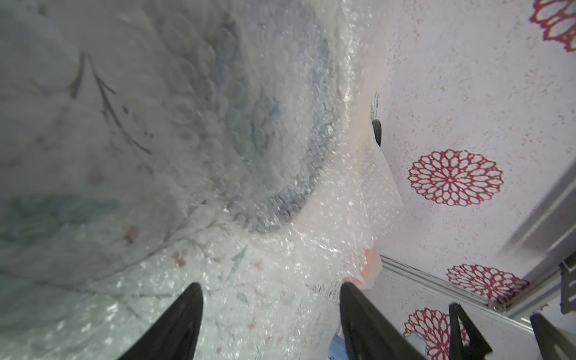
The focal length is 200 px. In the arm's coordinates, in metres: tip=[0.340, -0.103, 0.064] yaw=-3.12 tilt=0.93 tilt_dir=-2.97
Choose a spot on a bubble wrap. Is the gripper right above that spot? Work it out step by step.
Bubble wrap: at (193, 161)
Going straight down, the gripper lands at: (206, 245)
Error right in the image ~ -0.001 m
Error up in the image ~ 0.051 m
Image right, in the arm's axes = (cos(yaw), sin(yaw)) = (cos(-3.12), sin(-3.12)) = (-1.000, -0.022)
Image up, in the arm's axes = (-sin(yaw), cos(yaw)) = (0.022, -1.000)
Move = error right * image right + error up * image up = -0.001 * (-1.000, -0.022) + 0.051 * (0.022, -1.000) = (0.002, -0.051) m
Goal = tip + move = (0.340, -0.103) + (0.002, -0.051) = (0.342, -0.154) m
Length of the move = sqrt(0.002**2 + (-0.051)**2) = 0.051 m
Lined up (within 0.02 m)? 0.051 >= 0.02, so no
